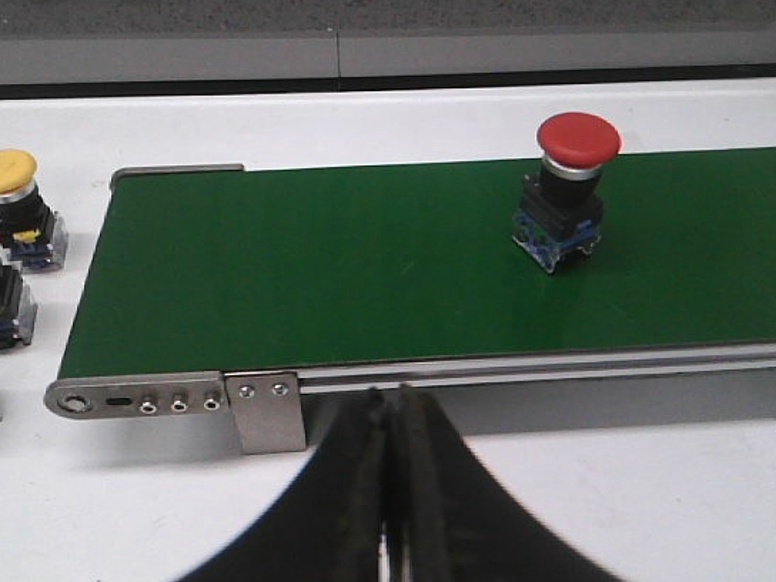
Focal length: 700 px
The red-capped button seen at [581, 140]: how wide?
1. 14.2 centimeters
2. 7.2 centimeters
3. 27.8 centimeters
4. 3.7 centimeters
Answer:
4. 3.7 centimeters
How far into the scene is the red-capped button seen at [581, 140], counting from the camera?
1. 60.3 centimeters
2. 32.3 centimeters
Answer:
2. 32.3 centimeters
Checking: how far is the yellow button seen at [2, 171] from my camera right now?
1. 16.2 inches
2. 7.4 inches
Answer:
1. 16.2 inches
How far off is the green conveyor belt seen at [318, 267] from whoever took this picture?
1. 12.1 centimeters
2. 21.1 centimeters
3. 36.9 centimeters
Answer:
3. 36.9 centimeters
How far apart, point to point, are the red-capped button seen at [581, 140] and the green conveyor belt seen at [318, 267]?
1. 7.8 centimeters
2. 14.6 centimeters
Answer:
2. 14.6 centimeters
